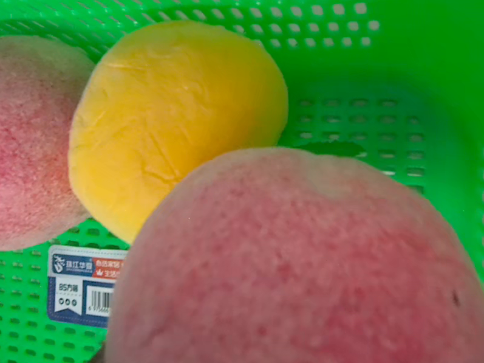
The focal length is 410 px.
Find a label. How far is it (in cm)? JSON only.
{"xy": [81, 284], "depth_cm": 20.4}
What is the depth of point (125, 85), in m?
0.121
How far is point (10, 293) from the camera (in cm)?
21.4
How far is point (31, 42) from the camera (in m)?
0.158
